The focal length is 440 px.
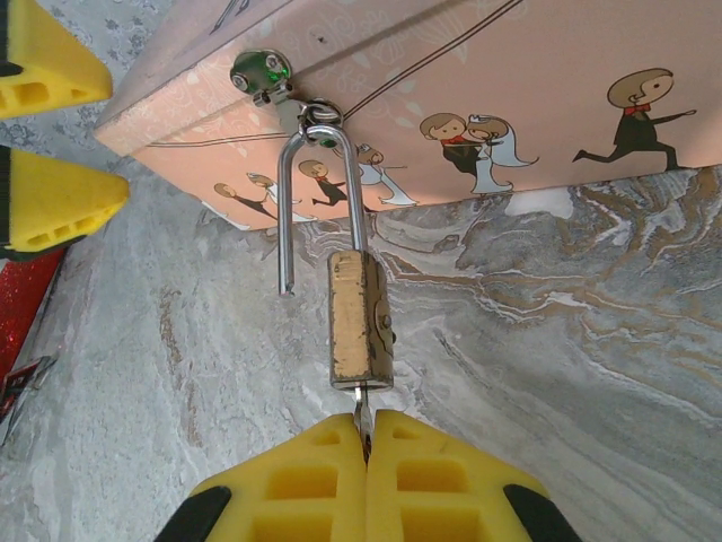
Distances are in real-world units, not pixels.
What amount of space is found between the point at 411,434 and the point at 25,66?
0.172 meters

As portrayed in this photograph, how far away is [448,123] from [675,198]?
6.2 centimetres

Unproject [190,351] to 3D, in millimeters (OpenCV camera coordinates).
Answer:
(-87, 40, 221)

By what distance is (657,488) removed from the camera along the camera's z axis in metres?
0.089

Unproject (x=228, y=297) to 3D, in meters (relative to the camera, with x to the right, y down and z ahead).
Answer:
(-0.068, 0.013, 0.223)

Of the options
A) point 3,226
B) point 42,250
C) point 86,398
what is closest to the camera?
point 3,226

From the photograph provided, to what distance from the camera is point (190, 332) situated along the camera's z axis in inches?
9.07

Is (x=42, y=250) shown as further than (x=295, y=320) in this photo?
Yes

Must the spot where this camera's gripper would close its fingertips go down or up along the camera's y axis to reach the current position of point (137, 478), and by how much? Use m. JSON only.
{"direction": "down", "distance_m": 0.059}

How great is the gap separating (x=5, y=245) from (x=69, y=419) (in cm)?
11.6

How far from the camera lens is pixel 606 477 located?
0.312 feet

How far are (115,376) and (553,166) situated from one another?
258mm

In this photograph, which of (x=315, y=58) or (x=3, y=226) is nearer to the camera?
(x=315, y=58)

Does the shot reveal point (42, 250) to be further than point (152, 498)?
Yes

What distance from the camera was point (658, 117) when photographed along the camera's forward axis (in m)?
0.102

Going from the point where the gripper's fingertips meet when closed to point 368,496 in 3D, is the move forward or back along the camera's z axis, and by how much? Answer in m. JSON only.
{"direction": "back", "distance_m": 0.032}

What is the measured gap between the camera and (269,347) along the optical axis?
18.5cm

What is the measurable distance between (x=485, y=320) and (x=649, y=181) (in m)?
0.059

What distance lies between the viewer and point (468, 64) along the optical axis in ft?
0.333

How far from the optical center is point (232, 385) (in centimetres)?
18.8

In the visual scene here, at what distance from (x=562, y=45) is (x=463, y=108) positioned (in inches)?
1.10

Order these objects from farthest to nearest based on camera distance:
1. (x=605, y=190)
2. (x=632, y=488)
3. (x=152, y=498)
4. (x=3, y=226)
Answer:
(x=3, y=226) → (x=152, y=498) → (x=605, y=190) → (x=632, y=488)

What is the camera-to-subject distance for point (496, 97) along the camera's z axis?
0.356 ft

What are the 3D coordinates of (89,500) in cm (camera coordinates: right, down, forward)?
(-13.4, 11.2, 21.4)

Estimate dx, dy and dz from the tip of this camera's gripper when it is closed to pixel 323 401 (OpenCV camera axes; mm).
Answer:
(-15, 10, 60)

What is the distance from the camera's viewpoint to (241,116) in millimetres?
146

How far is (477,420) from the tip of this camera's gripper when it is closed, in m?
0.039
